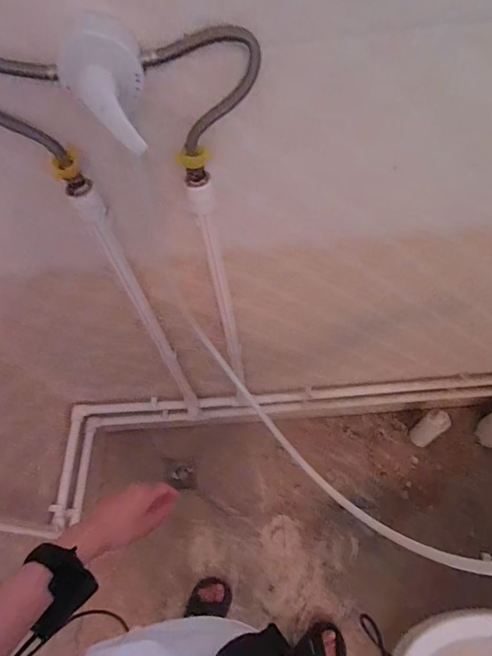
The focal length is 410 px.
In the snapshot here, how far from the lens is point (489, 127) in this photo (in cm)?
57.5

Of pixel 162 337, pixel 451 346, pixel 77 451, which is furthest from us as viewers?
pixel 77 451

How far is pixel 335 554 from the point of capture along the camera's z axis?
1249 mm

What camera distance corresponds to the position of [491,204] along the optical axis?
2.167 ft

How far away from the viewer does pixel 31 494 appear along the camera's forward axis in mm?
1003

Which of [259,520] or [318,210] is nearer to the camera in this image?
[318,210]

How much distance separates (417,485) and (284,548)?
1.649ft

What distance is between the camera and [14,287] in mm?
726

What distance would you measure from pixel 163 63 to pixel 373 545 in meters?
1.35

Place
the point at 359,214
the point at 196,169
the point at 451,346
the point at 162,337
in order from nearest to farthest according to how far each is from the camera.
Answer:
the point at 196,169 < the point at 359,214 < the point at 162,337 < the point at 451,346

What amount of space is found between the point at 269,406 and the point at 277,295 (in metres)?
0.49

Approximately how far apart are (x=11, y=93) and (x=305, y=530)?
4.268ft

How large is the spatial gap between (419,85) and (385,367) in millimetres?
703

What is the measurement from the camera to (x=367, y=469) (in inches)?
55.31

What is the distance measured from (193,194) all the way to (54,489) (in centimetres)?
93.7

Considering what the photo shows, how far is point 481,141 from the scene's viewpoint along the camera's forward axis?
58.9 cm

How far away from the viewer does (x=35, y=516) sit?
1003mm

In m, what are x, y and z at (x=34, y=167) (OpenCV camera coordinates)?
(-0.299, -0.227, 0.574)

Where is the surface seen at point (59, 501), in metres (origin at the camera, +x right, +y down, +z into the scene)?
(-0.504, 0.469, 1.097)

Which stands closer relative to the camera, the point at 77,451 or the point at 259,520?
the point at 77,451

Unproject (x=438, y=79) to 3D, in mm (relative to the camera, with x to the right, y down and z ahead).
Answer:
(250, -322, 527)

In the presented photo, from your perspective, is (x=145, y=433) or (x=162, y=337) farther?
(x=145, y=433)

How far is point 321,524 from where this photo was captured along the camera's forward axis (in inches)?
50.30
